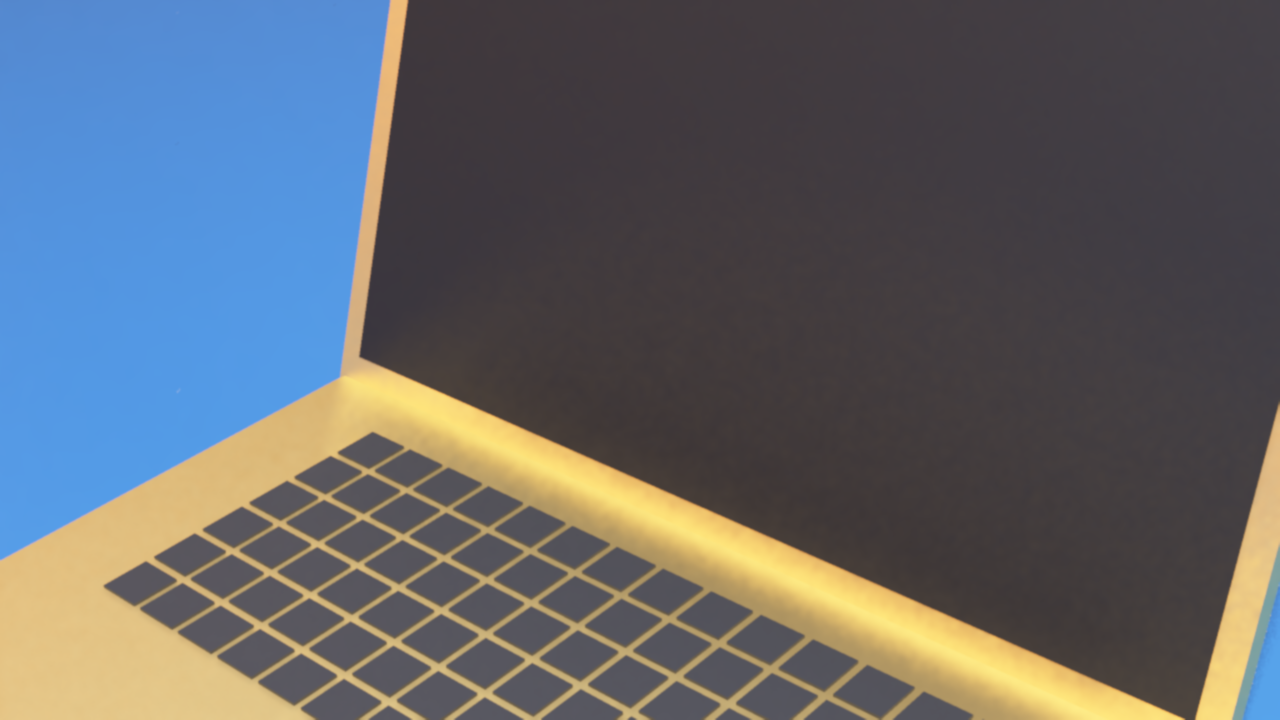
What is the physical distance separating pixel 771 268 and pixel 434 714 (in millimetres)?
163

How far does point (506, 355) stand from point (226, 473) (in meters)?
0.102

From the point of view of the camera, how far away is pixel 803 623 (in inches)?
22.11

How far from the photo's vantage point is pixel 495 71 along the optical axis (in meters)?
0.641

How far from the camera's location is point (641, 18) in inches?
23.58

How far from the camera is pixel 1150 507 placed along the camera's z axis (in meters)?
0.504

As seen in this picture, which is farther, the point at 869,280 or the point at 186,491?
the point at 186,491

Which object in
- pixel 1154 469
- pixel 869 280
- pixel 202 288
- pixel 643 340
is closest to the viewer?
pixel 1154 469

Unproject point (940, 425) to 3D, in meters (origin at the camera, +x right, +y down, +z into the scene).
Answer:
(0.084, 0.018, 0.543)

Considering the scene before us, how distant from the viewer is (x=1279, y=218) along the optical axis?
47.5 cm

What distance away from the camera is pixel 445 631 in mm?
567

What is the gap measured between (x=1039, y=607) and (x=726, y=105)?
17.5cm

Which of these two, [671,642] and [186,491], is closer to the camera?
[671,642]

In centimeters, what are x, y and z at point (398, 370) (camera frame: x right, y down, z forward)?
(-8.6, 0.4, 68.5)

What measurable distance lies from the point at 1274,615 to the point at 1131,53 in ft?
0.598

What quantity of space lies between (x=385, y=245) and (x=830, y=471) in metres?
0.200

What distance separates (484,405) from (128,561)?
12.8 centimetres

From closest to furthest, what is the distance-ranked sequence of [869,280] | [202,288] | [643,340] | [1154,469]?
1. [1154,469]
2. [869,280]
3. [643,340]
4. [202,288]

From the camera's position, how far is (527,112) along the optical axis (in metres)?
0.634

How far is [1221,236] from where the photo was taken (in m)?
0.485

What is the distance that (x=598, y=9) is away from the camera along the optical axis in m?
0.610

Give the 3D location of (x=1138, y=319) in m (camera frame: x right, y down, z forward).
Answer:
(0.129, -0.010, 0.501)

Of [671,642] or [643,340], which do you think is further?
[643,340]
